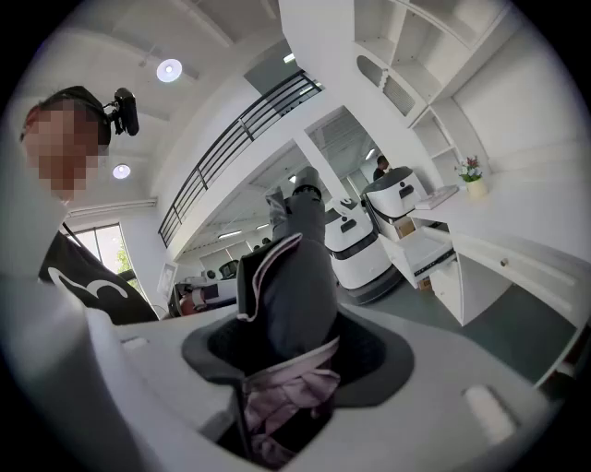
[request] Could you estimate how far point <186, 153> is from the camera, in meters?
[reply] About 2.802 meters.
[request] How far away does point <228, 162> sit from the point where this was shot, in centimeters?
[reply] 260.9 centimeters, roughly.
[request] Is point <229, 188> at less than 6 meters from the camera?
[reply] Yes.
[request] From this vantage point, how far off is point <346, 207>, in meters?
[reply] It's about 1.265 meters away.
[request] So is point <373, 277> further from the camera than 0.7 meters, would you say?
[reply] Yes.
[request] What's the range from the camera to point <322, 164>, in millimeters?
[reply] That's 1990 millimeters.
